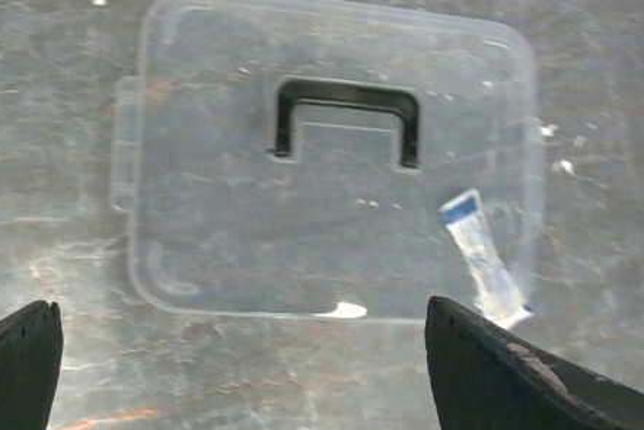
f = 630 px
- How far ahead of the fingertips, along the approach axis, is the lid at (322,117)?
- It's 18.9 centimetres.
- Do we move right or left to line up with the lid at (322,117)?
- Right, judging by the image.
